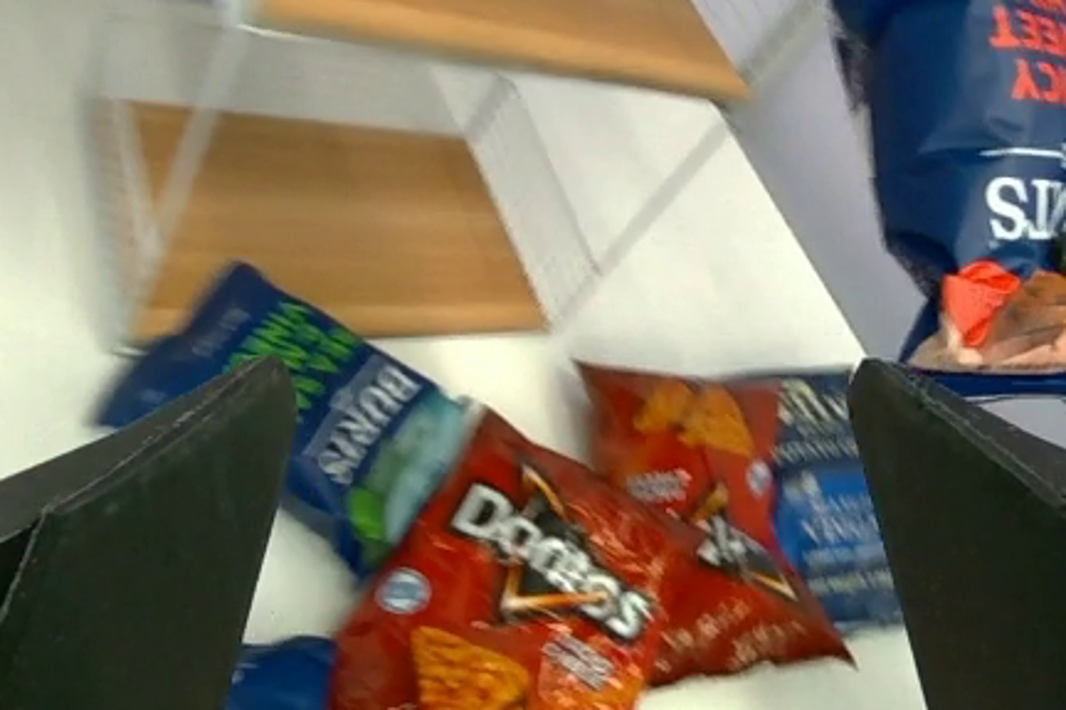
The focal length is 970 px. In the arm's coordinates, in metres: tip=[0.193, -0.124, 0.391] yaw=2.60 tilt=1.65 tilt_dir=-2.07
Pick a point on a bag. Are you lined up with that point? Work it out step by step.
Bag: at (973, 48)
Spot straight below the gripper: below the picture
Offset right in the picture ≈ 0.124 m
Offset up in the picture ≈ 0.167 m
Picture right, in the arm's axes = (cos(yaw), sin(yaw)) = (cos(2.60), sin(2.60)) = (-0.857, 0.516)
Picture up, in the arm's axes = (-sin(yaw), cos(yaw)) = (-0.516, -0.857)
Move = offset right * picture right + offset up * picture up = 0.124 * (-0.857, 0.516) + 0.167 * (-0.516, -0.857) = (-0.192, -0.079) m
New position = tip + move = (0.193, -0.124) + (-0.192, -0.079) = (0.001, -0.203) m
Length of the move = sqrt((-0.192)^2 + (-0.079)^2) = 0.208 m
Lined up (within 0.02 m)? 0.208 >= 0.02, so no
